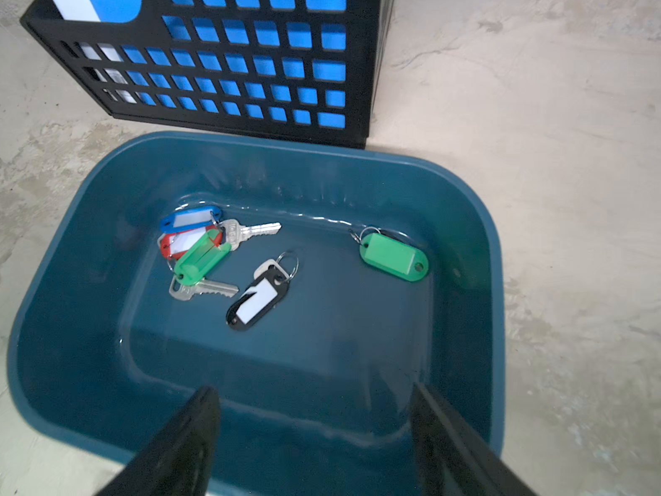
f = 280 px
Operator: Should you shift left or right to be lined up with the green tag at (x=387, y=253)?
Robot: Right
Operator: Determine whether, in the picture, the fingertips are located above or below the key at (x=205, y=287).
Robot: Below
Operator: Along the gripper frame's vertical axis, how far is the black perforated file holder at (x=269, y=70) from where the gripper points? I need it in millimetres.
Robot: 99mm up
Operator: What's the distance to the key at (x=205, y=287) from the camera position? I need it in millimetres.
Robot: 216mm
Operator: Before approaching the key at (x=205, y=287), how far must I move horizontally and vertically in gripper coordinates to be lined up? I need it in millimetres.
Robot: 84mm to the left, then 37mm down
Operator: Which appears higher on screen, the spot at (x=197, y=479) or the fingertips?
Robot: The fingertips
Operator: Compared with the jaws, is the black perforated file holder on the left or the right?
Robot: Left
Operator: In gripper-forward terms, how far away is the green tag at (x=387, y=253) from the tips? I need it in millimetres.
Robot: 117mm
